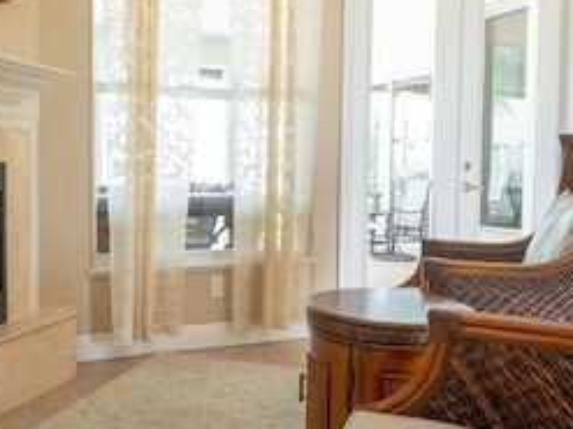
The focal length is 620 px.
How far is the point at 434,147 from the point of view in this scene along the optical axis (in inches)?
155

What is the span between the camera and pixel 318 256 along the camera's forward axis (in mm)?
3519

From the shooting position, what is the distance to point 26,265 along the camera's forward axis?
2550 millimetres

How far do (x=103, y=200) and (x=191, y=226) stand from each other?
493mm

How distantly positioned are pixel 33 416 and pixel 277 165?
1.65 m

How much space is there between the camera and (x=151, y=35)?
112 inches

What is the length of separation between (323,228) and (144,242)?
42.2 inches

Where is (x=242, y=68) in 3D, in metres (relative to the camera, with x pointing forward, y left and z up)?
(3.11, 0.24, 0.75)

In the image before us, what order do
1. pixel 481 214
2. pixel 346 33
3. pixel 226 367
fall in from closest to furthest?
pixel 226 367 < pixel 346 33 < pixel 481 214

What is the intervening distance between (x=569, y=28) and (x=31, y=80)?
3.54 metres

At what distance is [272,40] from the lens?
3.15m

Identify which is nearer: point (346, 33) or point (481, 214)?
point (346, 33)

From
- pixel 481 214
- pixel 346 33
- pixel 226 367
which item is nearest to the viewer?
pixel 226 367

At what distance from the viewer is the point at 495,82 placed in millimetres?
4157

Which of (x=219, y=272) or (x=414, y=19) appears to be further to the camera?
(x=414, y=19)

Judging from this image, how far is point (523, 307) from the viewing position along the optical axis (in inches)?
77.6

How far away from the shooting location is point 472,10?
395 centimetres

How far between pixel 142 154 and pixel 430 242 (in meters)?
1.35

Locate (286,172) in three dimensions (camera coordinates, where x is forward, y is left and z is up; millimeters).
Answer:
(3241, 22, 223)

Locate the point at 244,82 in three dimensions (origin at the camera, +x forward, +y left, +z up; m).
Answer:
(3.11, 0.23, 0.68)

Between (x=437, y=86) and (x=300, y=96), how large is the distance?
41.9 inches

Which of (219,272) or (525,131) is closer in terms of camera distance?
(219,272)

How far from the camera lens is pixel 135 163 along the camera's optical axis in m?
2.85
